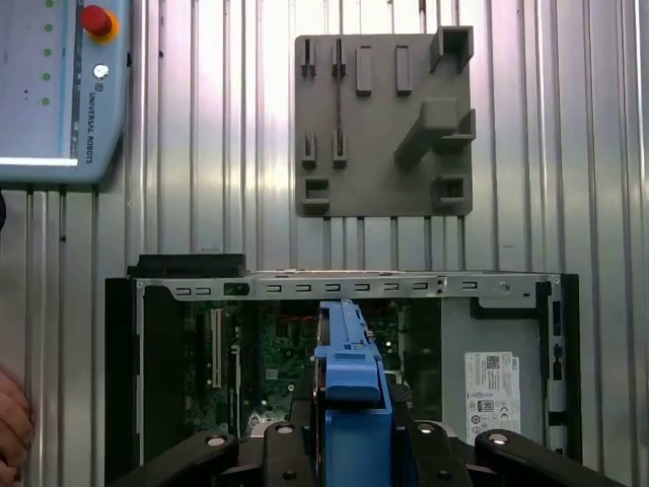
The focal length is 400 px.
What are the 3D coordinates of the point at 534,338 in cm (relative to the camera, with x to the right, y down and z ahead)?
(16.8, 7.1, 31.5)

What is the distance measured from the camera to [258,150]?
1.597ft

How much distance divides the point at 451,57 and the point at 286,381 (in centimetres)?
42.7

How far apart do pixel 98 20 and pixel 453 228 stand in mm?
458

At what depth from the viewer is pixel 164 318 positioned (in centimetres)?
37.5

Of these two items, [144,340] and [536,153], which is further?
[536,153]

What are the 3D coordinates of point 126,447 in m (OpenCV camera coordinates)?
(-0.147, 0.150, 0.298)

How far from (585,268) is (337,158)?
324 millimetres

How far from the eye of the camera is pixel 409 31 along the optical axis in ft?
1.60

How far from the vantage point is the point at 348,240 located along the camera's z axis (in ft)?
1.57

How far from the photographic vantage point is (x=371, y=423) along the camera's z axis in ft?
0.42

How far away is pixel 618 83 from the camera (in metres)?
0.48

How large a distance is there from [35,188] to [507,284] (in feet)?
1.74

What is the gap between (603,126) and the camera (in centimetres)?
48.3

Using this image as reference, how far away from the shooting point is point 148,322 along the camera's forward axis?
0.32 meters

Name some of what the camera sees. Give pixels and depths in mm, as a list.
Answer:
- disk [349, 397]: 129 mm
- teach pendant [61, 91]: 452 mm

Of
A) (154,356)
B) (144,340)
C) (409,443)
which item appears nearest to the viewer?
(409,443)
